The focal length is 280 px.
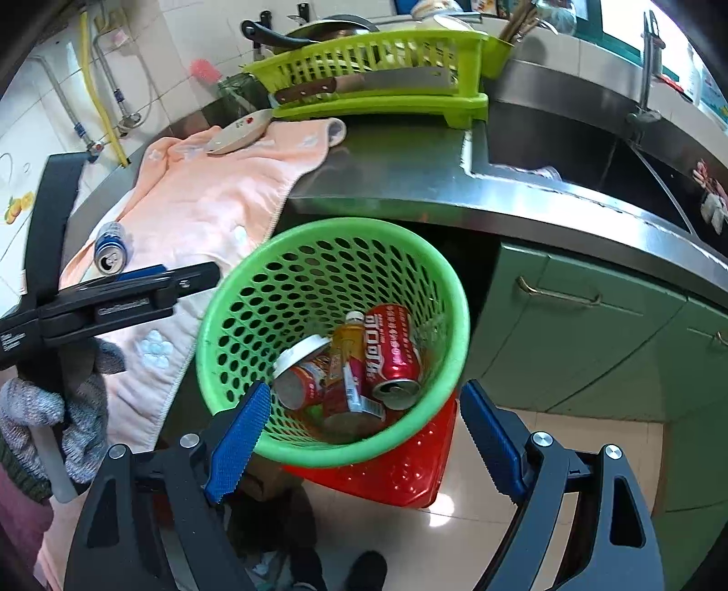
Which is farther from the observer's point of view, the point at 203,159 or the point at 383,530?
the point at 383,530

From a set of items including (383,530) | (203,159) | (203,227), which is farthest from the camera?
(383,530)

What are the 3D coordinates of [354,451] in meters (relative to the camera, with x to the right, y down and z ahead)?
(-0.006, 0.101, 0.181)

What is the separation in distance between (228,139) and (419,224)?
516 mm

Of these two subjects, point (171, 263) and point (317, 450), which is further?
point (171, 263)

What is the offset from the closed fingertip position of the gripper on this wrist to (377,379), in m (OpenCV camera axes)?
(0.014, 0.040, 0.166)

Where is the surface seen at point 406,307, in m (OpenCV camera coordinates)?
(0.057, -0.003, 0.363)

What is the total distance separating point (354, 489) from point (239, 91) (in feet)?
2.97

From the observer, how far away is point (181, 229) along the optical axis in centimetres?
33.0

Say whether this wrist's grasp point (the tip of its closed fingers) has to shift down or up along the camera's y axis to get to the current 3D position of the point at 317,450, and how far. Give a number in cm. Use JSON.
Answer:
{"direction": "down", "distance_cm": 6.8}

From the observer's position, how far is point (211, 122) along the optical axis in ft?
1.74

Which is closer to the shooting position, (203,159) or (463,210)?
(463,210)

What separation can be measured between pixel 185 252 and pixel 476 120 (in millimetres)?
504

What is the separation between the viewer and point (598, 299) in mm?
275

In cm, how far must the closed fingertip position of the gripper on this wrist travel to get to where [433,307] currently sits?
18.4

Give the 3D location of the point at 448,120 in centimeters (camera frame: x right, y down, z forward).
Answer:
(13.9, -30.6, 36.2)

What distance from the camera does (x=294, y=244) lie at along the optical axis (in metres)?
0.33

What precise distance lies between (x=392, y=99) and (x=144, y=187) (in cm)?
61.4

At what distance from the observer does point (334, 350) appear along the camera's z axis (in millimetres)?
369

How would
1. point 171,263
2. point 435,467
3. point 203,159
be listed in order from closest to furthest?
1. point 171,263
2. point 435,467
3. point 203,159

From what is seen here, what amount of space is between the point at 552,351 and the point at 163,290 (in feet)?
1.79

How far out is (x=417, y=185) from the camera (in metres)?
0.29

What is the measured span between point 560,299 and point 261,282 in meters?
0.39

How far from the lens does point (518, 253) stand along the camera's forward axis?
0.28m

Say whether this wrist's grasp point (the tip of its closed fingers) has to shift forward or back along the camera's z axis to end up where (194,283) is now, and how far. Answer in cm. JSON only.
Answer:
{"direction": "forward", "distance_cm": 2.5}

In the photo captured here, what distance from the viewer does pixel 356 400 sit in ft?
0.97

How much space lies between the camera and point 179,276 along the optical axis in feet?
0.46
